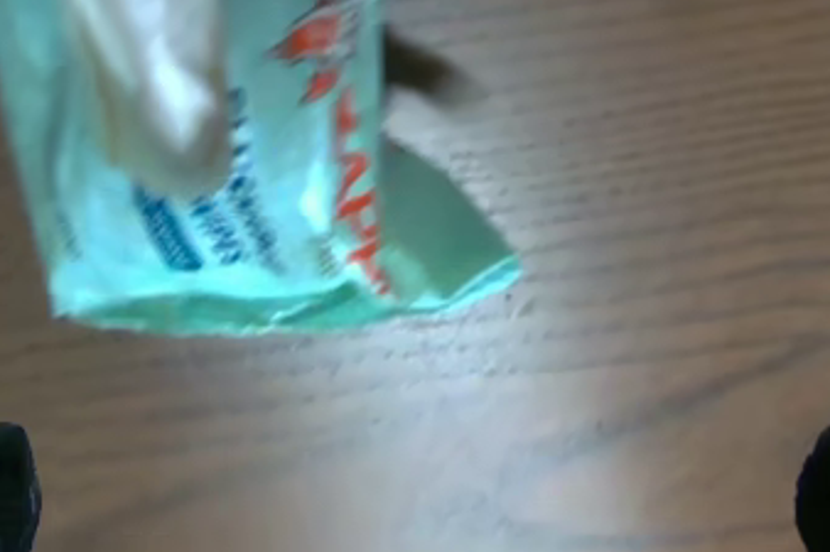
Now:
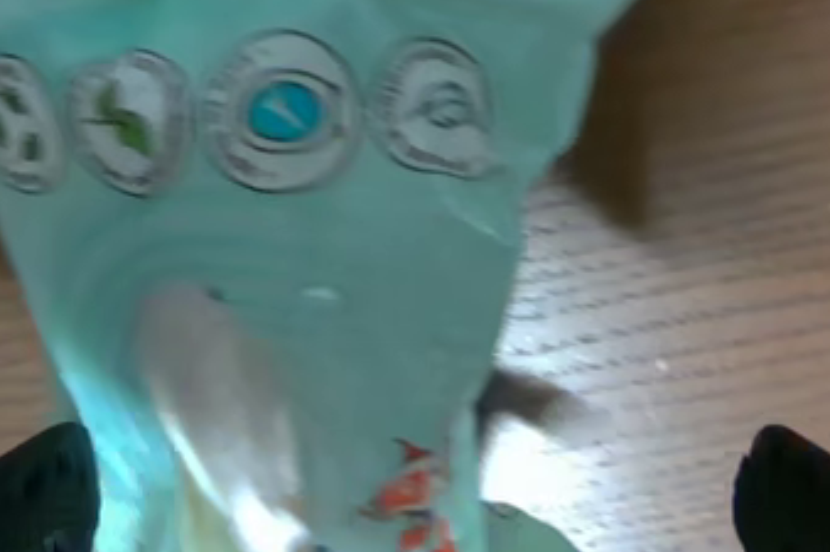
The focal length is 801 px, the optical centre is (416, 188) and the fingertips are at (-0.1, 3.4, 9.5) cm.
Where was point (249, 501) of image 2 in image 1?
[162, 43]
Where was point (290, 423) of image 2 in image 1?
out of view
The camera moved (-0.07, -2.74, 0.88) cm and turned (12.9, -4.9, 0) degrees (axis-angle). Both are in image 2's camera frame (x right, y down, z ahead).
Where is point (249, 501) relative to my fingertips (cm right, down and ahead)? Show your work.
Same point in image 1: (162, 43)
Lens distortion: small
With the camera's turn undone = (162, 43) rotated by (-12.9, 4.9, 0) degrees = (239, 226)
Shift in y = 226 - 501 = -275 px
Pixels from centre = 226 - 188 = 38 px
Depth = (focal length * move down - pixels from centre * move ahead) / shift = (801 * (-2.74) - 38 * 0.88) / (-275) = (-2194.74 - 33.44) / (-275) = -2228.18 / (-275) = 8.1 cm
Right of the camera = (x - centre x) * depth / focal length = (249 - 416) * 8.1 / 801 = -1.7 cm
Down from the camera = (y - centre y) * depth / focal length = (501 - 188) * 8.1 / 801 = 3.2 cm
Offset = (right, down, depth) - fingertips = (-1.7, 3.2, 8.1) - (-0.1, 3.4, 9.5) = (-1.6, -0.2, -1.4) cm
If I closed now, would that point be between the fingertips? yes
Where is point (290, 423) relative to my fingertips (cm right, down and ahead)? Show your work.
Same point in image 1: out of view, so can't triangulate
Depth: about 7.6 cm
Right of the camera = (x - centre x) * depth / focal length = (290 - 416) * 7.6 / 801 = -1.2 cm
Down from the camera = (y - centre y) * depth / focal length = (423 - 188) * 7.6 / 801 = 2.2 cm
Offset = (right, down, depth) - fingertips = (-1.2, 2.2, 7.6) - (-0.1, 3.4, 9.5) = (-1.1, -1.2, -1.9) cm
If I closed now, would that point be between the fingertips? no
